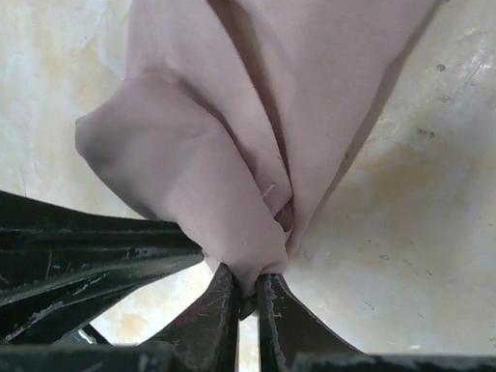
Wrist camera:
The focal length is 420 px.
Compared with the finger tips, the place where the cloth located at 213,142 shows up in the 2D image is higher.
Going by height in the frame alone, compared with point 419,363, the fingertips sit higher.
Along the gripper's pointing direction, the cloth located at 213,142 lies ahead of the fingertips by 2.4 centimeters.
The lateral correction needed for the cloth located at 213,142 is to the left.
